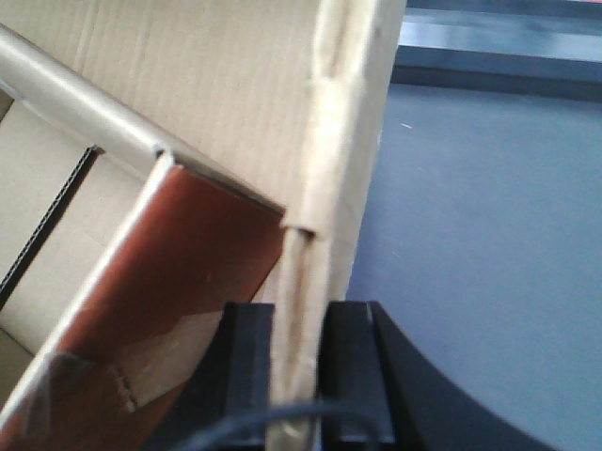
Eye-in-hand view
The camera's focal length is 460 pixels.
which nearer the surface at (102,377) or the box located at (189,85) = the surface at (102,377)
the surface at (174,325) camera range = 0.152 m
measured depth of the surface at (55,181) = 0.296 m
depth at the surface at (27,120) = 0.317 m
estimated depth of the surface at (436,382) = 0.078 m
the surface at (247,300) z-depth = 0.206 m
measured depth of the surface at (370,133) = 0.131 m
